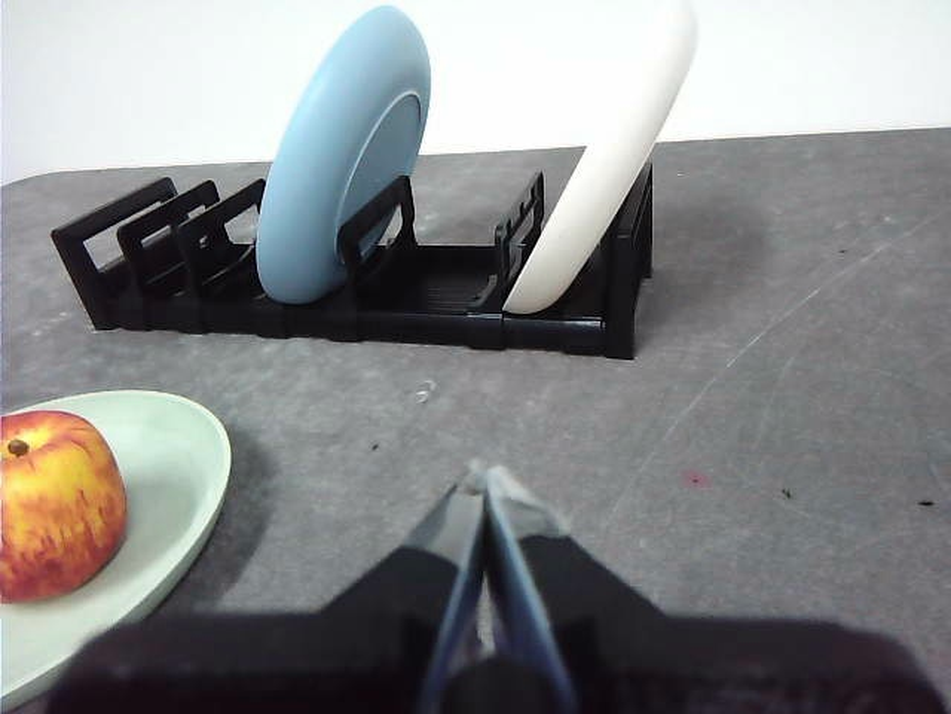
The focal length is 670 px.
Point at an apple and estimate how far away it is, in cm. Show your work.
Position in the image: (64, 490)
Opposite edges: (63, 412), (63, 592)
Size in the image = 592 − 412 = 180 px
Actual size ≈ 7.4 cm
Distance from the camera = focal length × actual size ÷ size in the image = 670 × 7.4 ÷ 180 = 27.5 cm
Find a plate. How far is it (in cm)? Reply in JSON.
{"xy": [170, 445], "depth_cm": 35.8}
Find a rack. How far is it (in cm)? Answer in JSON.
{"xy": [196, 271], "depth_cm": 46.2}
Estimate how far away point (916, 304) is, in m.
0.397
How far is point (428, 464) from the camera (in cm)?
33.1
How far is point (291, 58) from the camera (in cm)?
78.3
